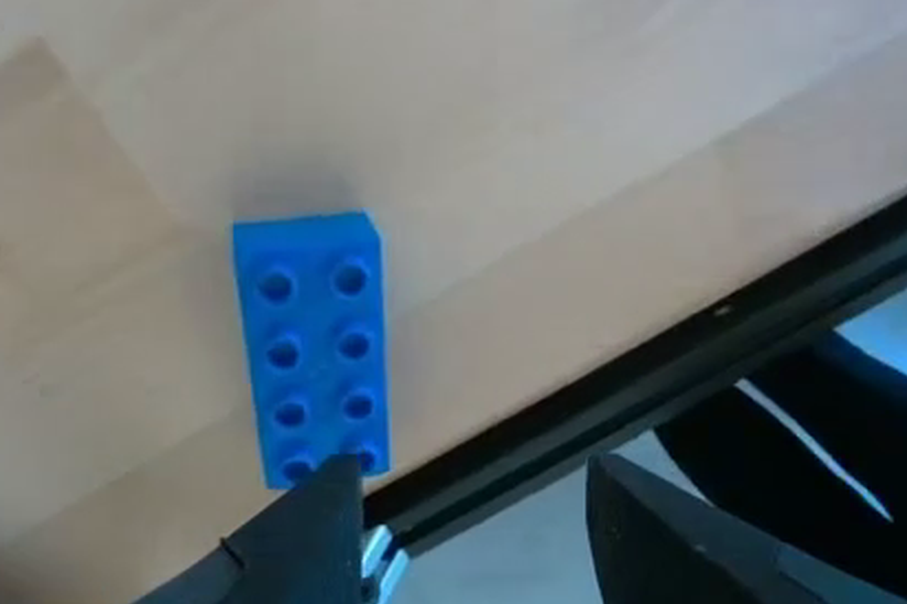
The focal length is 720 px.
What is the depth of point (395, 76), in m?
0.158
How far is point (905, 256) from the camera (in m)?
0.208
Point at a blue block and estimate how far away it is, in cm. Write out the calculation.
Position in the image: (311, 256)
Edges: (247, 357), (381, 344)
Size in pixels = √((381 - 247)² + (357 - 344)²) = 135 px
Actual size ≈ 3.1 cm
Depth = focal length · actual size / size in pixels = 720 · 3.1 / 135 = 16.5 cm
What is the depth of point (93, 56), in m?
0.143
